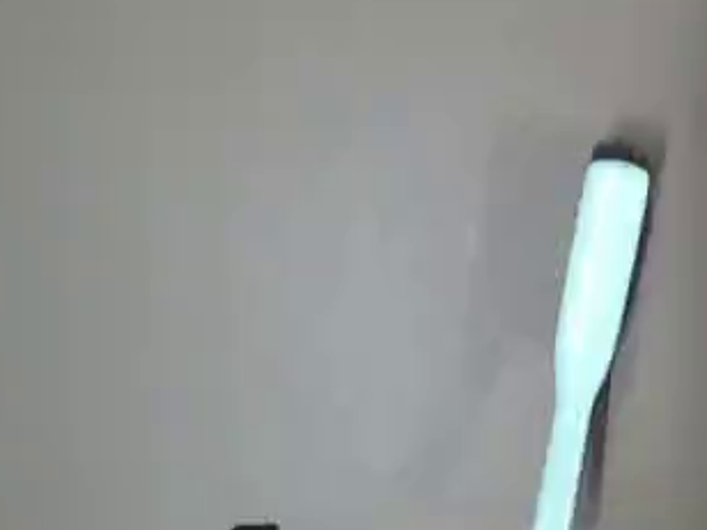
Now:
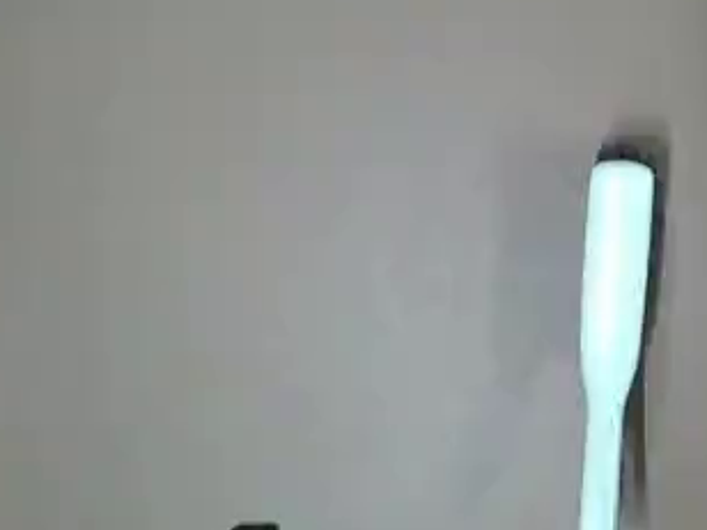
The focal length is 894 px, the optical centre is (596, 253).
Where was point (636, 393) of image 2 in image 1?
[604, 392]
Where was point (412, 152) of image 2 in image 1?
[404, 128]
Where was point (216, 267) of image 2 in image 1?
[189, 223]
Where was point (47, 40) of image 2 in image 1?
out of view
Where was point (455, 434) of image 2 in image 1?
[418, 416]
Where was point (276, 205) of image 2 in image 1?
[259, 166]
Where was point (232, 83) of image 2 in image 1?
[227, 37]
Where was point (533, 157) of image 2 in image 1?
[527, 146]
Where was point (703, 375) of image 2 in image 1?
[672, 380]
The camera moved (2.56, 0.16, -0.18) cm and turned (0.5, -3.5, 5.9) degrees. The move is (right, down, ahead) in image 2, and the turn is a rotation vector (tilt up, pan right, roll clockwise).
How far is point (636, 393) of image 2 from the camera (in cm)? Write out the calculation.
In image 1: (604, 392)
Lens distortion: small
Corrected for the turn = (604, 392) rotated by (-0.5, 3.5, -5.9) degrees = (673, 396)
Shift in x = 673 - 636 = 37 px
Pixels from centre = 673 - 596 = 77 px
Depth = (focal length * move right - pixels from centre * move ahead) / shift = (894 * 2.56 - 77 * (-0.18)) / 37 = (2288.64 - (-13.86)) / 37 = 2302.5 / 37 = 62.2 cm
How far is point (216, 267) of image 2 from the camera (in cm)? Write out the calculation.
In image 1: (189, 223)
Lens distortion: small
Corrected for the turn = (189, 223) rotated by (-0.5, 3.5, -5.9) degrees = (253, 270)
Shift in x = 253 - 216 = 37 px
Pixels from centre = 253 - 596 = -343 px
Depth = (focal length * move right - pixels from centre * move ahead) / shift = (894 * 2.56 - (-343) * (-0.18)) / 37 = (2288.64 - 61.74) / 37 = 2226.9 / 37 = 60.2 cm
